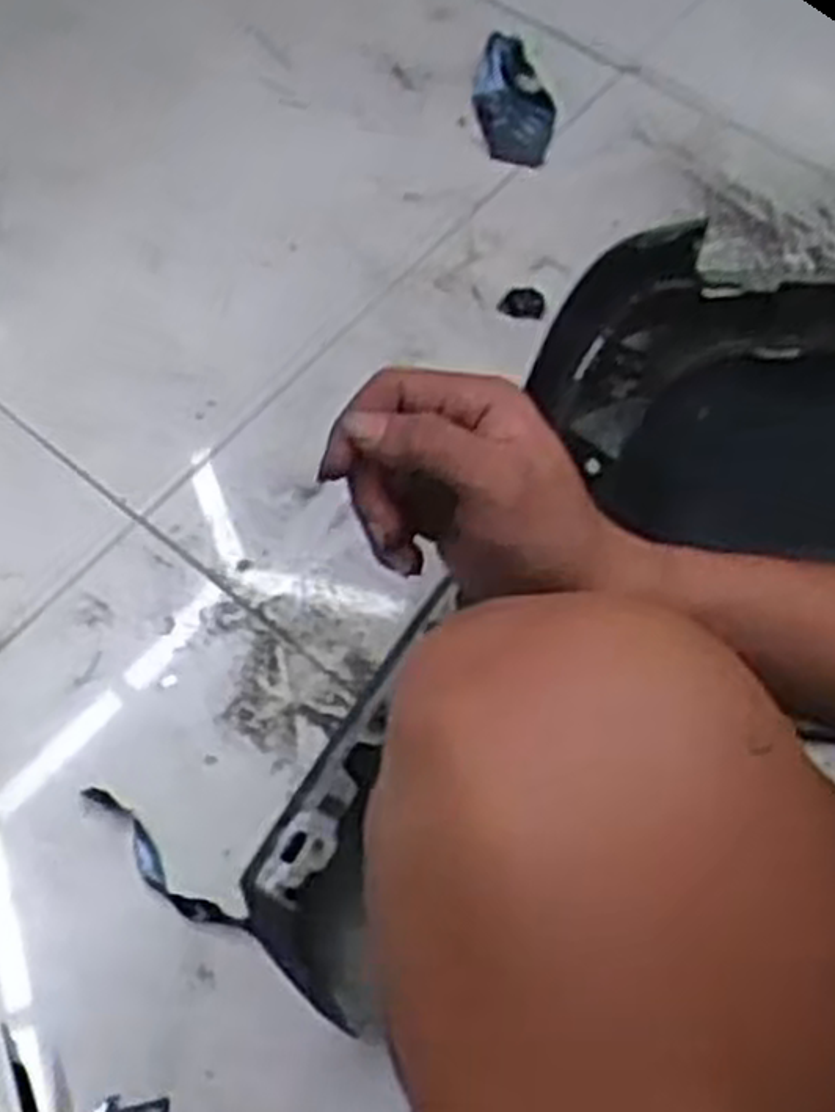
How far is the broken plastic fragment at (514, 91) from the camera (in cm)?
106.5
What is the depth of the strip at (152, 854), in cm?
76.6
